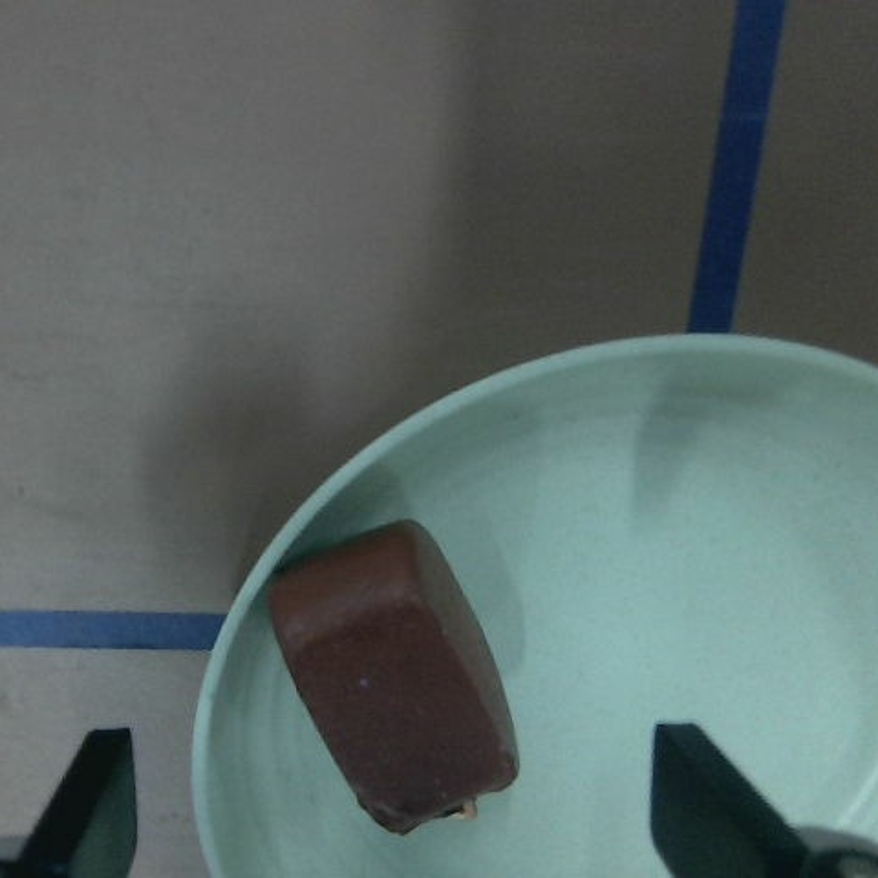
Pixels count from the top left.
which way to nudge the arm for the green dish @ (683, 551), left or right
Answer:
right
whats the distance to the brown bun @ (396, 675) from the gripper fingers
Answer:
0.6 in
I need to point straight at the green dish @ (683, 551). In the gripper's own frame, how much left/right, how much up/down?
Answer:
right by 2.8 in / up by 1.1 in
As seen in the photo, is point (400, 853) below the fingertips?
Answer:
yes
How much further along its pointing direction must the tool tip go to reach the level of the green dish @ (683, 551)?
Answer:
1.6 in
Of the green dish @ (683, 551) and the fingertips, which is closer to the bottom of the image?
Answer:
the fingertips
